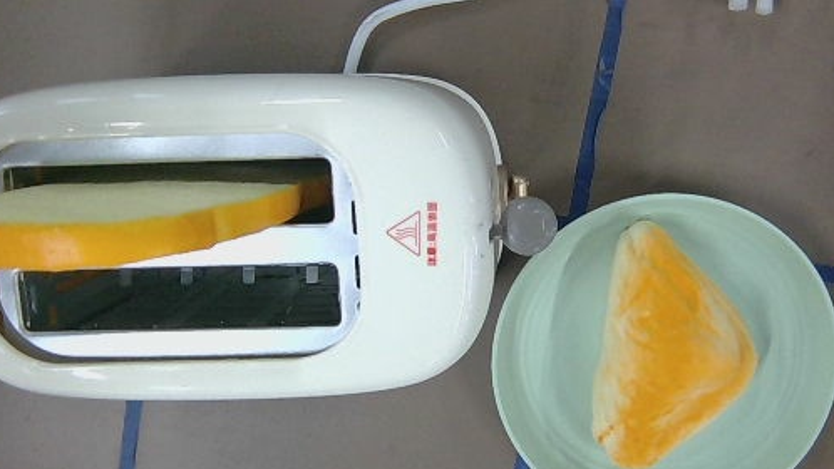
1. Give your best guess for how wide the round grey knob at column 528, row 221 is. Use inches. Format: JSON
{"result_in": 0.9}
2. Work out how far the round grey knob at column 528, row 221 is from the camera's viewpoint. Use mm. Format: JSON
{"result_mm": 313}
